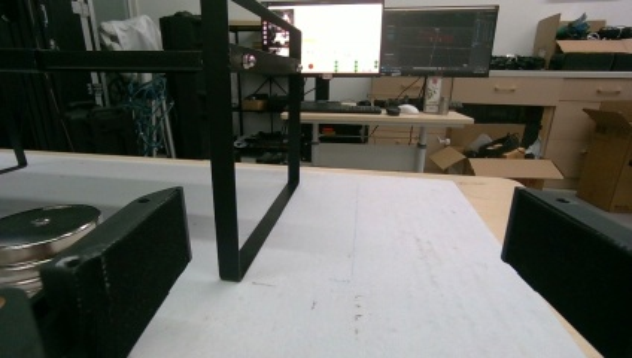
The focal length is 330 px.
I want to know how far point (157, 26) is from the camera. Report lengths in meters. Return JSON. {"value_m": 2.94}
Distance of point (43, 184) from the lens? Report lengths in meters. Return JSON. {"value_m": 0.40}
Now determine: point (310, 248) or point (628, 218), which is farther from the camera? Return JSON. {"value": "point (628, 218)"}
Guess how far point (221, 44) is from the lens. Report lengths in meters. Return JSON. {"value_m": 0.17}
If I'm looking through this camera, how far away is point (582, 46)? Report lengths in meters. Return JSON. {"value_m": 2.11}
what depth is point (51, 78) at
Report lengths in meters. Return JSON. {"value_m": 1.23}
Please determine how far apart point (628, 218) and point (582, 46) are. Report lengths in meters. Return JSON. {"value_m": 1.13}
